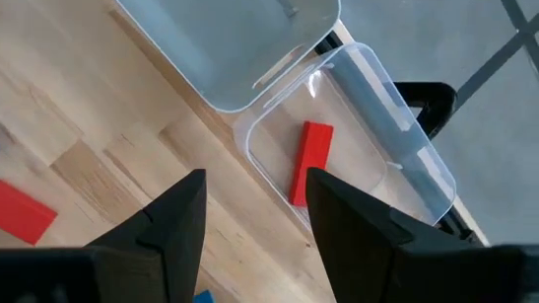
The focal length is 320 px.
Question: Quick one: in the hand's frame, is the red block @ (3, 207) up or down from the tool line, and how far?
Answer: Down: 10.9 centimeters.

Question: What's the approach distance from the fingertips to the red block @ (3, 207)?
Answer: 14.0 centimeters.

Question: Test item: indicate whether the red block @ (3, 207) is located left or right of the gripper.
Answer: Left.

